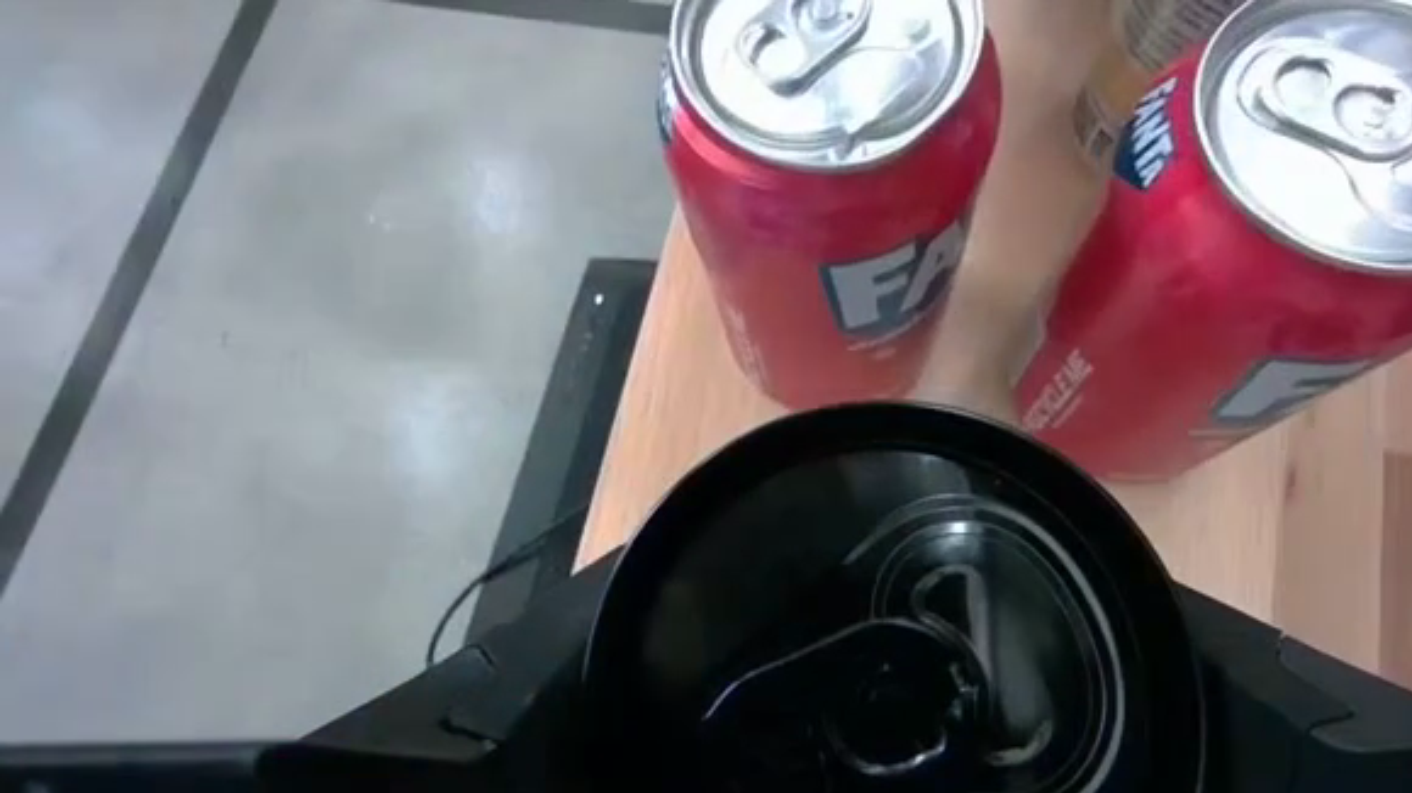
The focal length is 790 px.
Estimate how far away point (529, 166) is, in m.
1.46
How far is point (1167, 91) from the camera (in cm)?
13.2
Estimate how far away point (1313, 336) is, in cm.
12.8
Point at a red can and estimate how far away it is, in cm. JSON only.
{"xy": [1332, 181], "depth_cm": 11.8}
